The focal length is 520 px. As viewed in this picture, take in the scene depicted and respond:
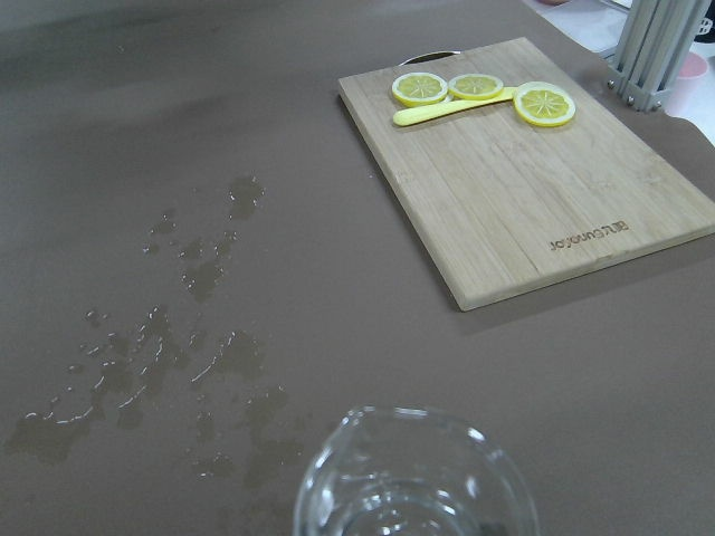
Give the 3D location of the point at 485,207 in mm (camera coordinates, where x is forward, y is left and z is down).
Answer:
(442, -108, -51)

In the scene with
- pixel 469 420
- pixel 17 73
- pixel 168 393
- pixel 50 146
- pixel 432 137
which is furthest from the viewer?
pixel 17 73

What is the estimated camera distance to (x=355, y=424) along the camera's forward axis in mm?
337

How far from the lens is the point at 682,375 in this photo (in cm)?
35.3

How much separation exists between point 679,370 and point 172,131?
20.55 inches

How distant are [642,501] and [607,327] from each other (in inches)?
4.81

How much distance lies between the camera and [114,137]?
56.2 cm

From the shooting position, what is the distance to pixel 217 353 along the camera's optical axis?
0.383 metres

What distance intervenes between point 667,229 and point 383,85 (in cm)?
31.9

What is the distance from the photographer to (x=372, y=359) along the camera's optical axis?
14.68 inches

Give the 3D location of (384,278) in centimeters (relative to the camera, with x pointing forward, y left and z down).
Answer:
(42.0, -2.1, 1.0)

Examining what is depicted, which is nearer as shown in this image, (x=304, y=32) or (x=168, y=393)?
(x=168, y=393)

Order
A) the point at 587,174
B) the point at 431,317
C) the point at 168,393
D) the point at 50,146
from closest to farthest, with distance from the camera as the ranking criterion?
the point at 168,393, the point at 431,317, the point at 587,174, the point at 50,146

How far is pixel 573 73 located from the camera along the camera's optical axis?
58.6cm

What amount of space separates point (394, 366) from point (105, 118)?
1.480 feet

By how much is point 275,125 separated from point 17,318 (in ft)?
1.004

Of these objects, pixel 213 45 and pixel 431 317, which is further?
pixel 213 45

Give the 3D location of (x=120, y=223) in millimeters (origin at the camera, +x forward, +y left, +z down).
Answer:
(476, 220, -39)

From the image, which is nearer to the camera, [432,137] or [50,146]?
[432,137]

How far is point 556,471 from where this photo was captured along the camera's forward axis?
1.039 feet

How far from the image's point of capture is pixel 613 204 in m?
0.435

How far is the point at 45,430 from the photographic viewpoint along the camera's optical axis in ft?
1.147

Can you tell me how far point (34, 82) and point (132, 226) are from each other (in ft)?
1.082
